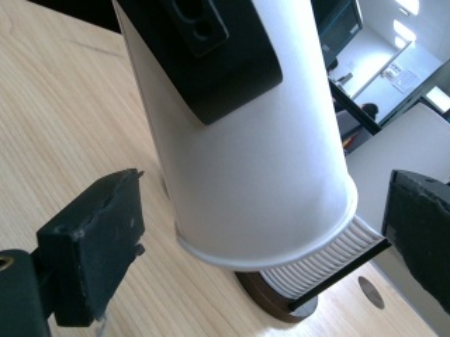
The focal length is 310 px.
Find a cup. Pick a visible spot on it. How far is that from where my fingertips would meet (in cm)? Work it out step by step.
Where the fingertips would meet: pixel (262, 191), depth ~ 11.2 cm
Cup: pixel (251, 141), depth ~ 7.6 cm
Ahead = object depth - fingertip depth = 7.6 - 11.2 = -3.6 cm
Right of the fingertips ~ -0.6 cm
Down from the fingertips ~ -1.5 cm
Distance = sqrt(ahead**2 + right**2 + down**2) = sqrt((-3.6)**2 + (-0.6)**2 + (-1.5)**2) = 3.9 cm
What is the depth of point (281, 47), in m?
0.072
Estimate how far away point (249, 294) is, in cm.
25.9
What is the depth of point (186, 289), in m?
0.221
